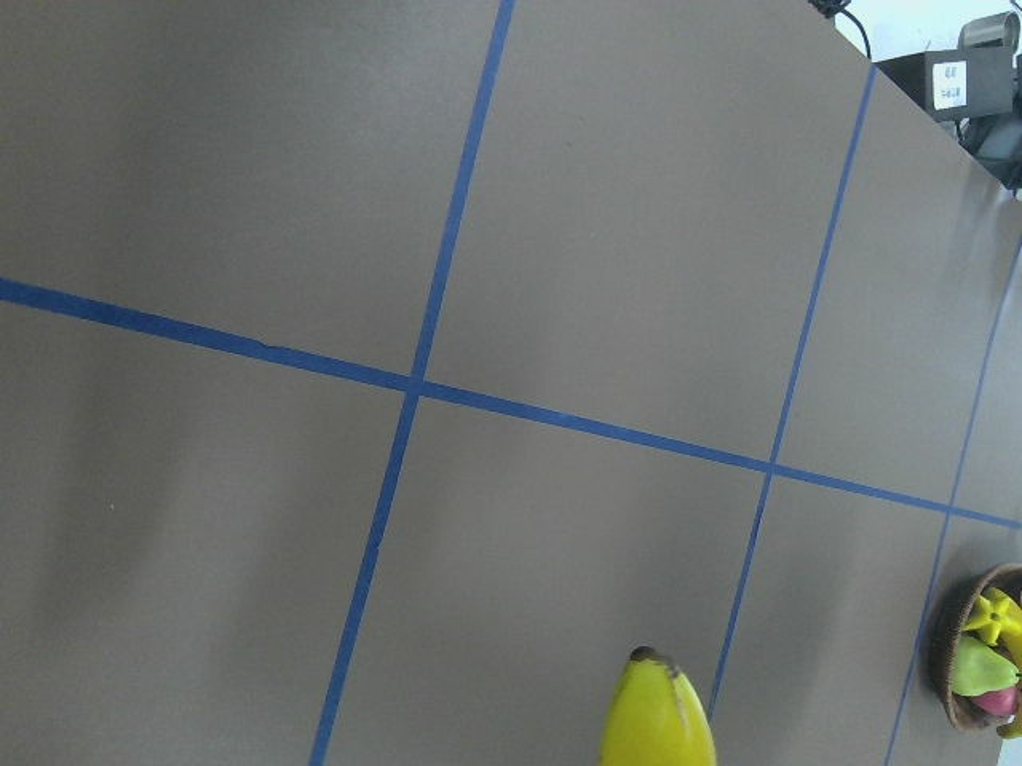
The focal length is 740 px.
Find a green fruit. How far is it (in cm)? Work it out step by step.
Pixel: (981, 671)
Edge pixels: (977, 695), (992, 650)
Size in the image = sqrt((992 - 977)^2 + (695 - 650)^2) = 47 px
True size ≈ 6.3 cm
Distance = focal length * true size / size in the image = 740 * 6.3 / 47 = 99.2 cm
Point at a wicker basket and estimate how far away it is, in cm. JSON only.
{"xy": [966, 717], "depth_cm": 100.3}
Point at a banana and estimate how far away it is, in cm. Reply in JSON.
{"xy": [658, 726], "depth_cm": 21.2}
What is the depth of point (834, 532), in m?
0.780
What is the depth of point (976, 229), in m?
0.873
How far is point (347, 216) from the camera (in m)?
0.425
